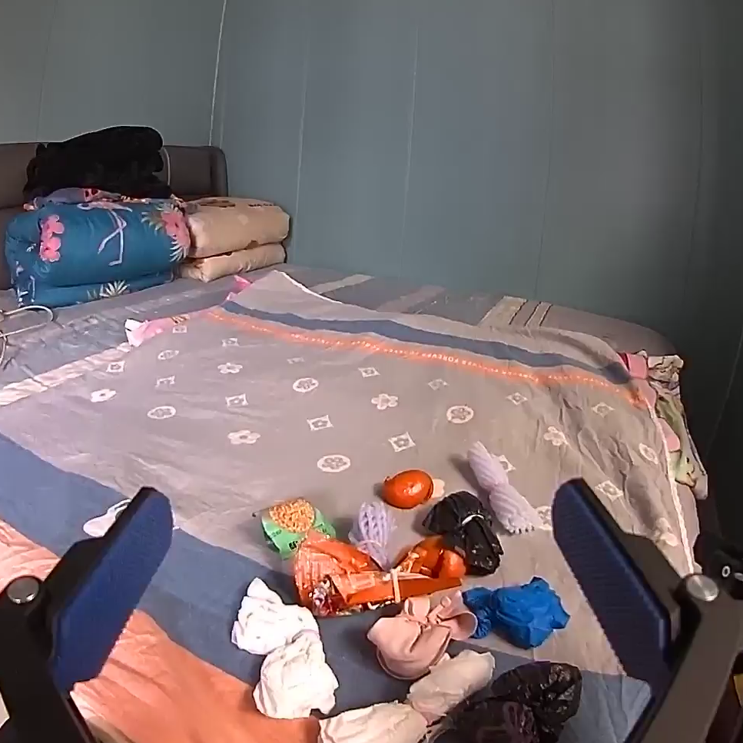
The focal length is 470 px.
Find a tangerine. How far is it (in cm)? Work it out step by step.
Pixel: (409, 489)
Endpoints: (379, 489), (433, 489)
Size in pixels = 433 - 379 = 54 px
Actual size ~ 6.6 cm
Distance = focal length * actual size / size in pixels = 470 * 6.6 / 54 = 57.4 cm
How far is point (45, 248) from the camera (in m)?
1.191
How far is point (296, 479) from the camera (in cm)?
60.3
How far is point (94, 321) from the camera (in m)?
1.230
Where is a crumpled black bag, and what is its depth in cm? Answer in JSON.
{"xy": [522, 711], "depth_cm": 23.8}
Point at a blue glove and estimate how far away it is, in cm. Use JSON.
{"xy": [519, 611], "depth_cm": 35.1}
